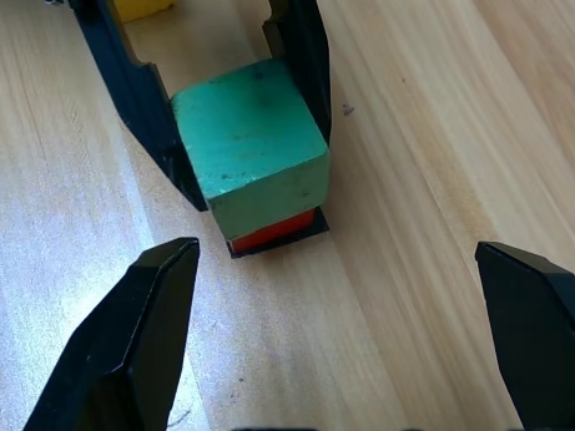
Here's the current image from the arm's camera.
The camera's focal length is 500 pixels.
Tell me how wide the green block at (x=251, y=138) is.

Approximately 4.1 cm.

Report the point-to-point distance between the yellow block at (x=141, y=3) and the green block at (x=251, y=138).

Approximately 16.0 cm.

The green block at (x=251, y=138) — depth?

Approximately 15.6 cm.

